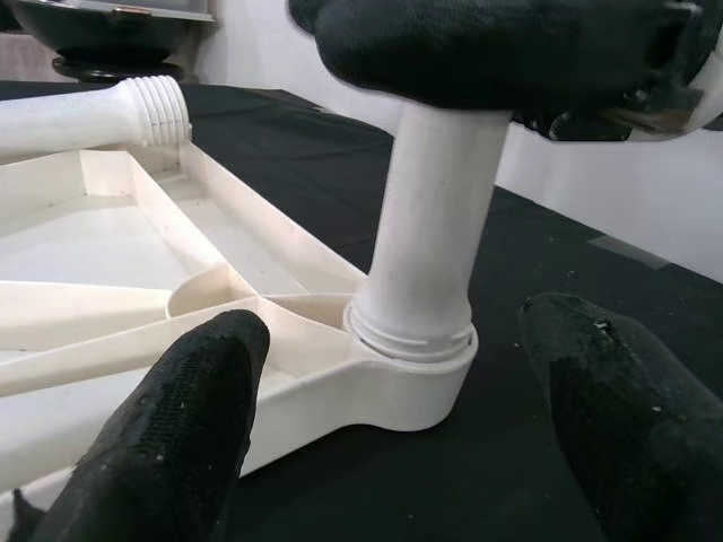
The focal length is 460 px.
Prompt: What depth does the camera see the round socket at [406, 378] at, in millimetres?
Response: 165mm

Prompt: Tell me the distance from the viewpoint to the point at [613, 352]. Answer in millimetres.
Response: 70mm

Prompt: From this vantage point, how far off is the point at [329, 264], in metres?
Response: 0.233m

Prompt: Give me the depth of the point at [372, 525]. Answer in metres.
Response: 0.148m

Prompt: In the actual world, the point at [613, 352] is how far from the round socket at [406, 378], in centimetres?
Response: 10.1cm

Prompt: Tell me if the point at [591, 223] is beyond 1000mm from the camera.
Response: Nope

